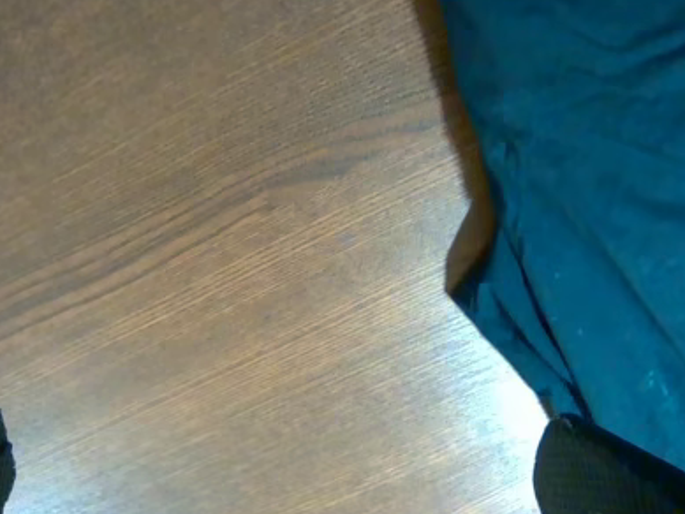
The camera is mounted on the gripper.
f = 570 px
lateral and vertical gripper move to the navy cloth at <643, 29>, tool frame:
171 mm right / 48 mm up
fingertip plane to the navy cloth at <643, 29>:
209 mm
